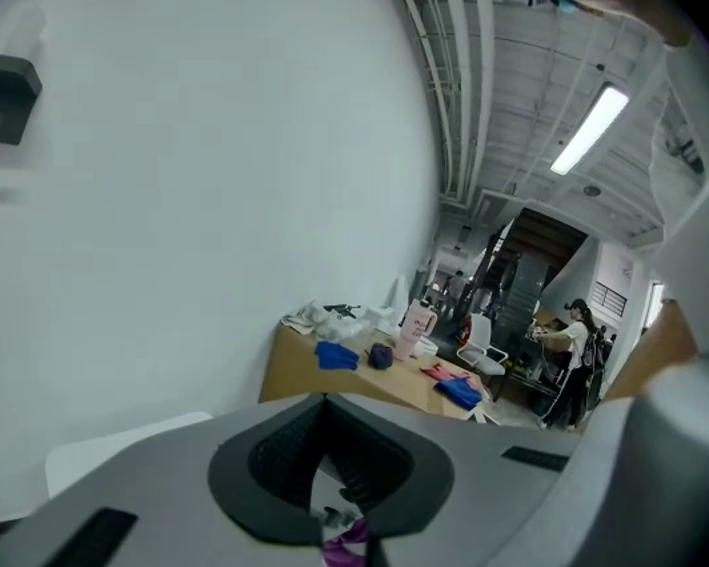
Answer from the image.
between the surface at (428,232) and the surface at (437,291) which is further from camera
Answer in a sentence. Of the surface at (428,232) and the surface at (437,291), the one farther from the camera is the surface at (437,291).
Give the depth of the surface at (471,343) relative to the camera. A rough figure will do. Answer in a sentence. In this image, the depth of the surface at (471,343) is roughly 2.4 m.
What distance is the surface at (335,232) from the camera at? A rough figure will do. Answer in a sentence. Judging by eye, the surface at (335,232) is 0.8 m from the camera.
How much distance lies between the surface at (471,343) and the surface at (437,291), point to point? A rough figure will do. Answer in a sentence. In the real scene, the surface at (471,343) and the surface at (437,291) are separated by 2.2 m, point to point.
